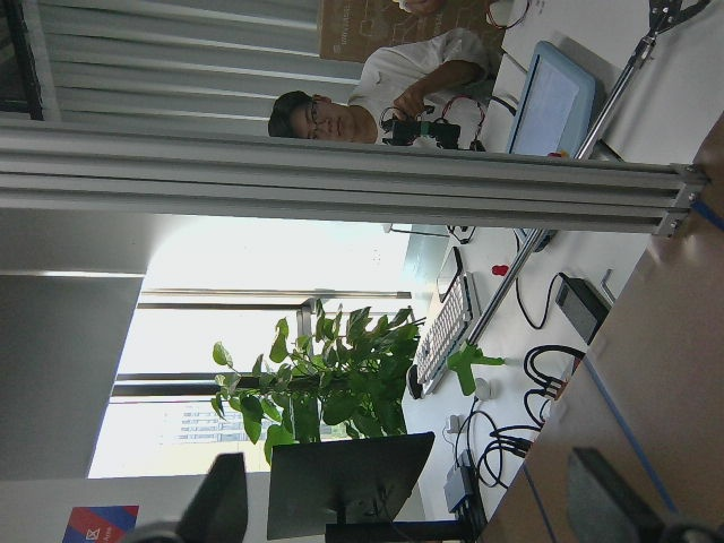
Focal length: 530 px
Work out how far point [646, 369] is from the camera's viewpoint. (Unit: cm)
55.0cm.
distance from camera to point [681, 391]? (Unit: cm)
Maybe 50.4cm.
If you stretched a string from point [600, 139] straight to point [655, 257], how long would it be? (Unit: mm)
Approximately 288mm.
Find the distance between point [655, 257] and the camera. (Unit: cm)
Approximately 53.8cm.
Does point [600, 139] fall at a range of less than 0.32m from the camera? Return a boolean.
False
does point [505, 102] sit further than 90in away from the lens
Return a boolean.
False
